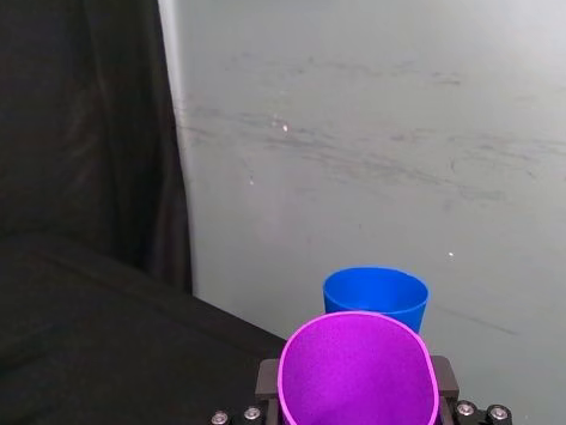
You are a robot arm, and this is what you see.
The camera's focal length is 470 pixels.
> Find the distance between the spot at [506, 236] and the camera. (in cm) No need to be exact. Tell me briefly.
The spot at [506, 236] sits about 60 centimeters away.
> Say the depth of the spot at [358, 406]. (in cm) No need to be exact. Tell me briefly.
The depth is 17 centimeters.
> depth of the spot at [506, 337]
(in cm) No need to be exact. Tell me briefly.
Its depth is about 63 centimeters.
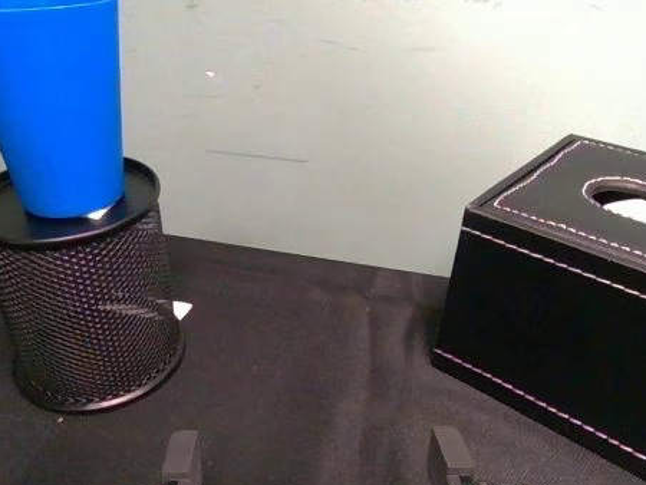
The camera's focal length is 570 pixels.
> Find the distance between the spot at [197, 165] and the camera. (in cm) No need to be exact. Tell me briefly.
The spot at [197, 165] sits about 68 centimeters away.
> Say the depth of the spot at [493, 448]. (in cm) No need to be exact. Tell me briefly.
The depth is 26 centimeters.
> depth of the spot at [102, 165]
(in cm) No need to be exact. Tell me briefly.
Its depth is about 22 centimeters.
